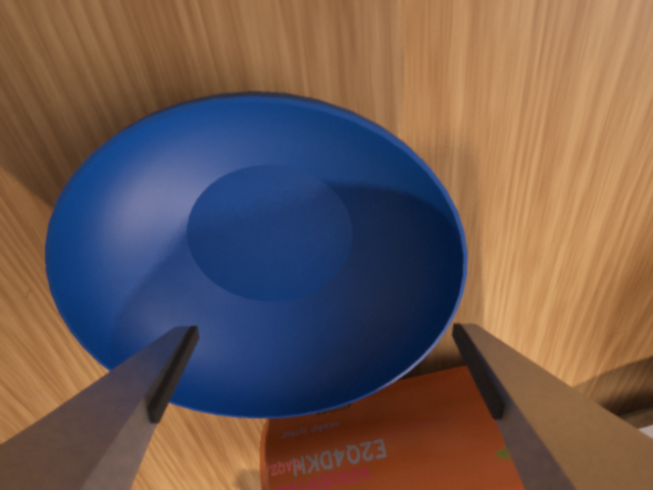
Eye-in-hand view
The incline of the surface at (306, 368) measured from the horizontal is 52 deg.
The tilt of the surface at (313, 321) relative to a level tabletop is 31 deg.
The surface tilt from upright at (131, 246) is 55 deg.
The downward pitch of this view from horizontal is 55 deg.
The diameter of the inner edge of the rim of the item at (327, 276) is 12.9 cm.
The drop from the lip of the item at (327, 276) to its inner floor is 3.6 cm.
